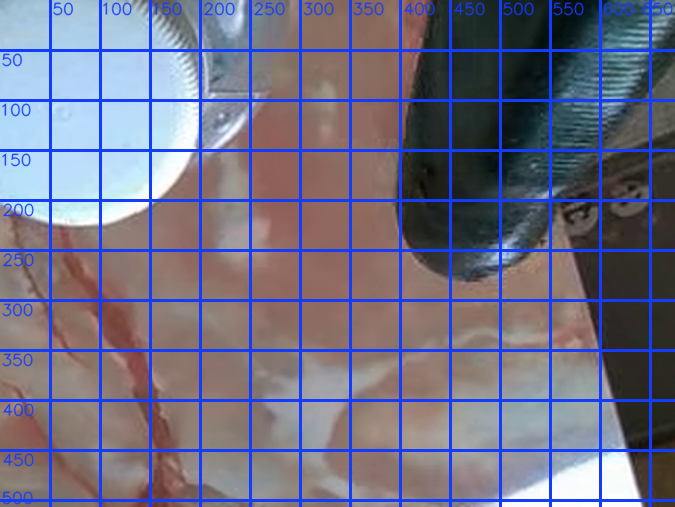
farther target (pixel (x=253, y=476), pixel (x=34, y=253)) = pixel (x=253, y=476)
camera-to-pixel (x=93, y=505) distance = 0.29 metres
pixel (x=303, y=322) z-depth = 0.26 metres
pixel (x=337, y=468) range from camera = 0.29 metres
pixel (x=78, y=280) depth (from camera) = 0.24 metres
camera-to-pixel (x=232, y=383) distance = 0.27 metres
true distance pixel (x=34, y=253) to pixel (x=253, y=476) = 0.11 metres
